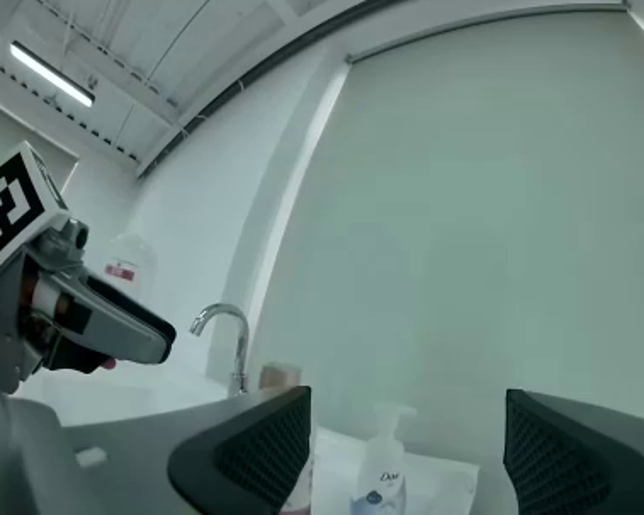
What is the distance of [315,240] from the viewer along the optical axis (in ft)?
2.924

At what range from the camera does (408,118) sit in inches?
33.96

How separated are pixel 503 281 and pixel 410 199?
0.361 m

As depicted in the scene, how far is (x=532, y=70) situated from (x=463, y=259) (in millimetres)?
804

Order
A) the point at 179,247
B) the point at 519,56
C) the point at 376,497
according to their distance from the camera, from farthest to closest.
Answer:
the point at 179,247
the point at 519,56
the point at 376,497

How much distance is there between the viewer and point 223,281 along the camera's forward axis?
858 millimetres

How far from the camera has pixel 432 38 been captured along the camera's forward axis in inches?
41.14

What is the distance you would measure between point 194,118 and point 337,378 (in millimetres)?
2917

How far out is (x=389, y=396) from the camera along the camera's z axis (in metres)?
0.530

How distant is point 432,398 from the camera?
1.534ft

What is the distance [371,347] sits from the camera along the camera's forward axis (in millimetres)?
609

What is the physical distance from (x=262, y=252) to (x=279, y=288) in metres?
0.147

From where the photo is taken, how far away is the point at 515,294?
432mm

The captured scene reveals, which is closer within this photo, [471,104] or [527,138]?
[527,138]

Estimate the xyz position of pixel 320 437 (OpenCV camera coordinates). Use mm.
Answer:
(-21, 336, 433)

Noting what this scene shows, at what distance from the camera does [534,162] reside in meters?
0.499

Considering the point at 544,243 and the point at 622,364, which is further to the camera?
the point at 544,243

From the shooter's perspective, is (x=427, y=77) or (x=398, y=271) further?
(x=427, y=77)

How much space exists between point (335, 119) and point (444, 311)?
1.036m

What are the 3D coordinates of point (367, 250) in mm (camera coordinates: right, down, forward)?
(130, -20, 732)

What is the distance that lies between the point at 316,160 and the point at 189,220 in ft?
2.444

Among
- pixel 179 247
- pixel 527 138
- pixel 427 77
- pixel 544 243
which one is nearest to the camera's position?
pixel 544 243

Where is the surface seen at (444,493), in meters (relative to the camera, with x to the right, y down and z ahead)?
(0.144, 0.333, 0.248)
